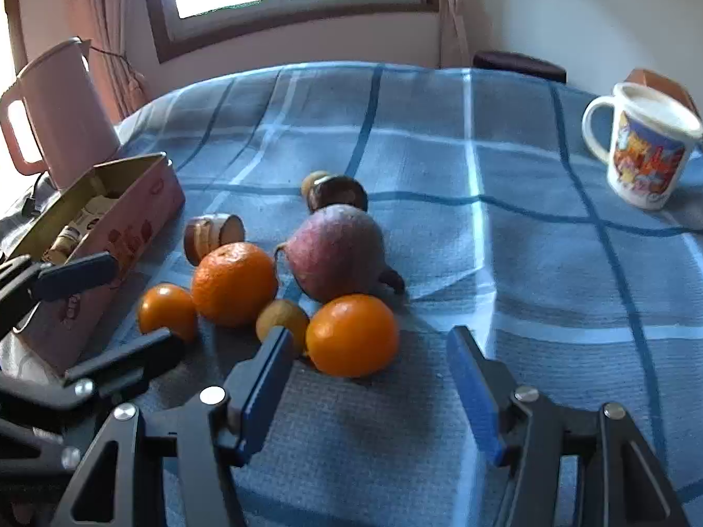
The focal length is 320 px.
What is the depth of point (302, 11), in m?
1.156
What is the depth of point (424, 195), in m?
0.231
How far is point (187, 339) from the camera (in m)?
0.146
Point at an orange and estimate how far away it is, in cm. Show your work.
Location: (352, 335)
Endpoints: (305, 336), (399, 336)
Size in the image = 399 − 305 = 94 px
Actual size ≈ 3.8 cm
Depth = focal length × actual size / size in the image = 320 × 3.8 / 94 = 12.9 cm
